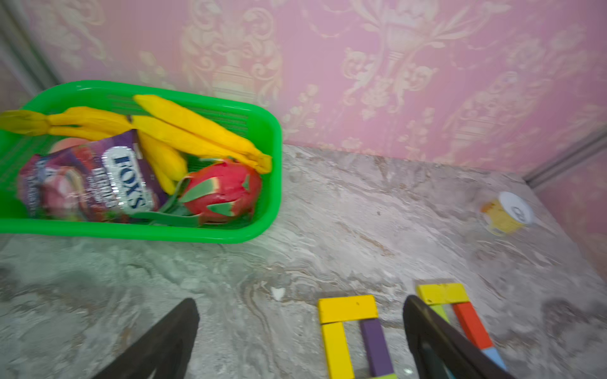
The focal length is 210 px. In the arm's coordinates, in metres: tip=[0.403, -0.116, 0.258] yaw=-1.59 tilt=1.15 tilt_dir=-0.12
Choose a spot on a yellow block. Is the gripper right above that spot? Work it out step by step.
Yellow block: at (351, 308)
Going straight down, the gripper lands at: (259, 346)
Error right in the picture ≈ 0.129 m
Error up in the picture ≈ 0.044 m
Picture right, in the arm's axes = (cos(yaw), sin(yaw)) = (cos(-1.59), sin(-1.59)) = (-0.019, -1.000)
Picture up, in the arm's axes = (-sin(yaw), cos(yaw)) = (1.000, -0.019)
Move = error right * picture right + error up * picture up = 0.129 * (-0.019, -1.000) + 0.044 * (1.000, -0.019) = (0.042, -0.130) m
Target = tip + move = (0.403, -0.116) + (0.042, -0.130) = (0.445, -0.246) m
Distance to move = sqrt(0.042^2 + (-0.130)^2) = 0.137 m
Lined up (within 0.02 m)? 0.137 >= 0.02, so no
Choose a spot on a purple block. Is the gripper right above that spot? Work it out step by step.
Purple block: at (378, 356)
Going straight down, the gripper lands at: (259, 346)
Error right in the picture ≈ 0.161 m
Error up in the picture ≈ -0.009 m
Picture right, in the arm's axes = (cos(yaw), sin(yaw)) = (cos(-1.59), sin(-1.59)) = (-0.019, -1.000)
Picture up, in the arm's axes = (-sin(yaw), cos(yaw)) = (1.000, -0.019)
Move = error right * picture right + error up * picture up = 0.161 * (-0.019, -1.000) + (-0.009) * (1.000, -0.019) = (-0.012, -0.161) m
Target = tip + move = (0.403, -0.116) + (-0.012, -0.161) = (0.391, -0.277) m
Distance to move = sqrt((-0.012)^2 + (-0.161)^2) = 0.161 m
Lined up (within 0.02 m)? 0.161 >= 0.02, so no
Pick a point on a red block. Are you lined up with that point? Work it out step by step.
Red block: at (471, 322)
Going straight down, the gripper lands at: (259, 346)
Error right in the picture ≈ 0.334 m
Error up in the picture ≈ 0.032 m
Picture right, in the arm's axes = (cos(yaw), sin(yaw)) = (cos(-1.59), sin(-1.59)) = (-0.019, -1.000)
Picture up, in the arm's axes = (-sin(yaw), cos(yaw)) = (1.000, -0.019)
Move = error right * picture right + error up * picture up = 0.334 * (-0.019, -1.000) + 0.032 * (1.000, -0.019) = (0.026, -0.335) m
Target = tip + move = (0.403, -0.116) + (0.026, -0.335) = (0.429, -0.451) m
Distance to move = sqrt(0.026^2 + (-0.335)^2) = 0.336 m
Lined up (within 0.02 m)? 0.336 >= 0.02, so no
